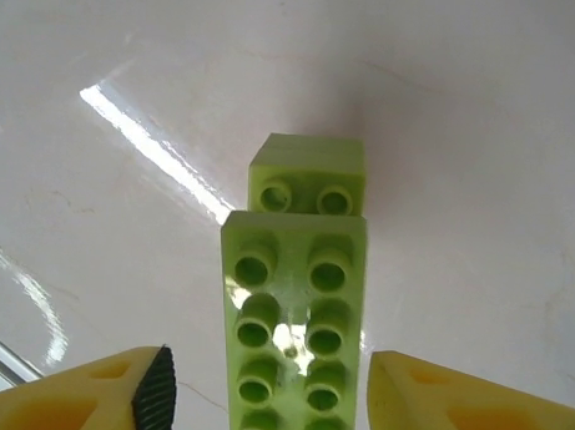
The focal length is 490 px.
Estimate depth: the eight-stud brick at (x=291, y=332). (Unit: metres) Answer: Roughly 0.114 meters.
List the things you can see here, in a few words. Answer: two toy bricks, gripper fingers, glossy pale surface
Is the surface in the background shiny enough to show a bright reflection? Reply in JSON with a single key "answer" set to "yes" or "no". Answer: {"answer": "yes"}
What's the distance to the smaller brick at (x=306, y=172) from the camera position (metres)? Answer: Roughly 0.132 meters.
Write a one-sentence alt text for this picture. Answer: Two green toy bricks seen from above on a pale glossy surface, with yellow gripper fingers at the bottom edge.
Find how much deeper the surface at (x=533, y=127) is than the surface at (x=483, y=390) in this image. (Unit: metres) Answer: Roughly 0.117 meters.
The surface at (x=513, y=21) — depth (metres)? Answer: Roughly 0.178 meters.
